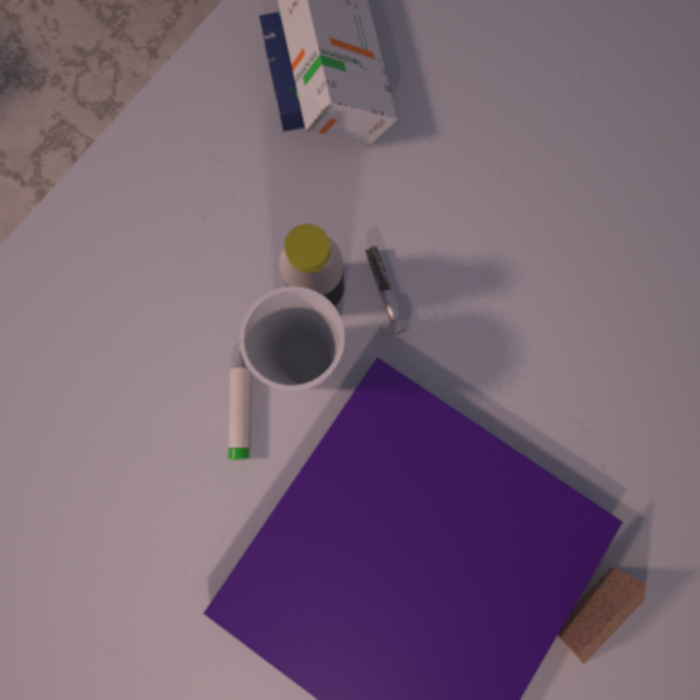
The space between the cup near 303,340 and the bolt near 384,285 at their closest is 4.8 cm.
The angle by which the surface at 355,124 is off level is 90°.
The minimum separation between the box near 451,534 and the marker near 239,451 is 4.1 cm.
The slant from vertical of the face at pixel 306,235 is 90°.
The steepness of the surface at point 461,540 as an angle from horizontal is 0°.
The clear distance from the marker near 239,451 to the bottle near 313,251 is 5.6 cm.
